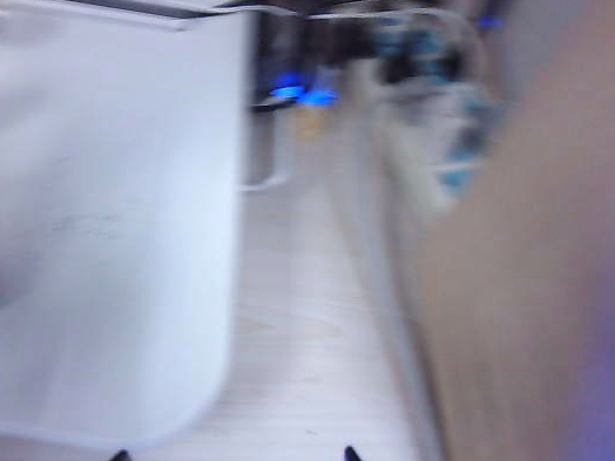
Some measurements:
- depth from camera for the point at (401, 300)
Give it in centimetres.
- I'd say 39.0 centimetres.
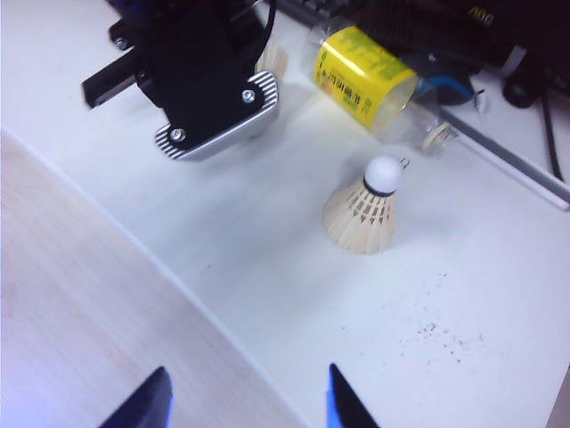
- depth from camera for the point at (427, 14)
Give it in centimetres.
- I'd say 46.8 centimetres.
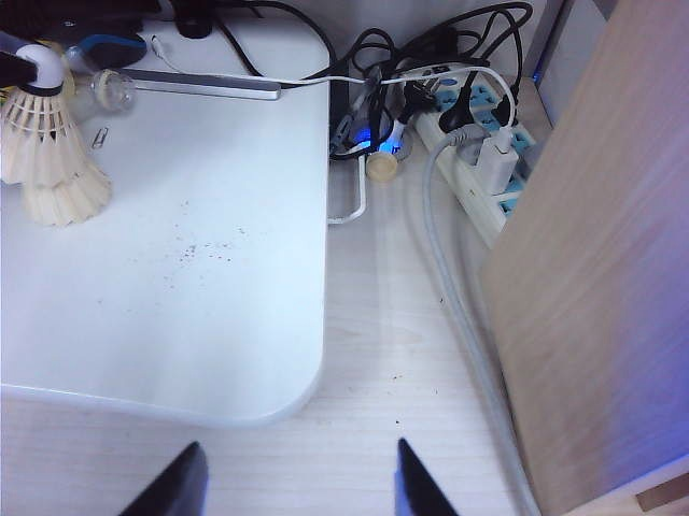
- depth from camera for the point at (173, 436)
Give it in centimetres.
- I'd say 33.2 centimetres.
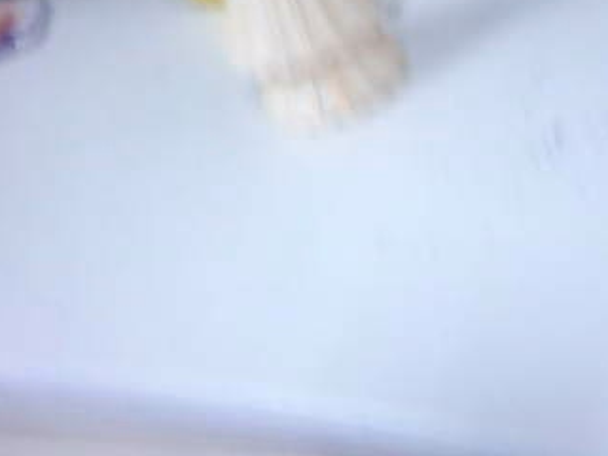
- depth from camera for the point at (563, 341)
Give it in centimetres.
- I'd say 21.5 centimetres.
